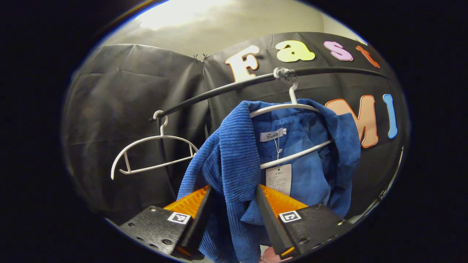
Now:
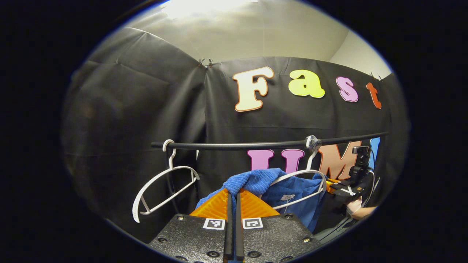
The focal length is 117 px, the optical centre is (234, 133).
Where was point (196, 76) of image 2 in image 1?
[193, 70]
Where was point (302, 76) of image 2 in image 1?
[288, 45]
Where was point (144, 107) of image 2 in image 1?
[148, 98]
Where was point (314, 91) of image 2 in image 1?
[303, 55]
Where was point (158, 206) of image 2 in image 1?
[144, 169]
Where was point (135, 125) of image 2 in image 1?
[141, 113]
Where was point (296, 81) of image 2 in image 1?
[283, 50]
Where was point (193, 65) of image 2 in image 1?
[189, 61]
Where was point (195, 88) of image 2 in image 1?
[194, 79]
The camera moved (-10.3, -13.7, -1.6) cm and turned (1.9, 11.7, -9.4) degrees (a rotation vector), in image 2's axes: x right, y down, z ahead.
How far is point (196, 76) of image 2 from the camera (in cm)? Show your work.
Match in image 1: (193, 70)
Lens distortion: too large to triangulate
Depth ≈ 72.2 cm
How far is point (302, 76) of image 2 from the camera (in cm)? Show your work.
Match in image 1: (288, 45)
Lens distortion: too large to triangulate
Depth ≈ 55.5 cm
